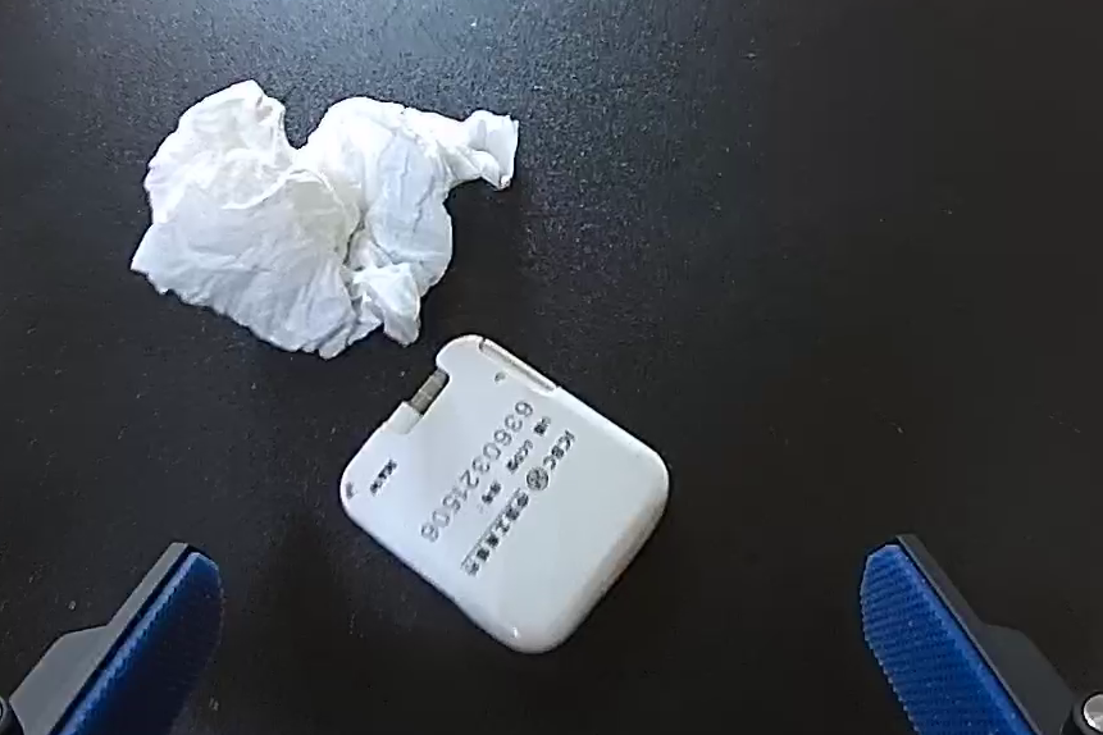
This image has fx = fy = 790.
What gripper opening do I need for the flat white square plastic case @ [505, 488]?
about 47 mm
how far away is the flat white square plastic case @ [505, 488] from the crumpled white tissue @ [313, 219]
about 56 mm
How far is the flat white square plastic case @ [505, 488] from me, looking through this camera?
about 128 mm
